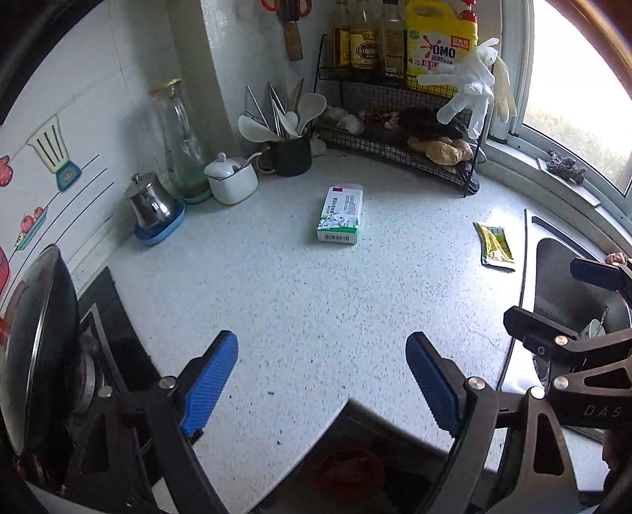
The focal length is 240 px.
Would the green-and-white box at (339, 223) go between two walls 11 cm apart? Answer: Yes
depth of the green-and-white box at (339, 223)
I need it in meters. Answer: 0.340 m
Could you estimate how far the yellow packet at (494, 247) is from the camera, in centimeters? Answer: 31.1 cm
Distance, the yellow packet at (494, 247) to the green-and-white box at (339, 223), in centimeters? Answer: 25.5 cm
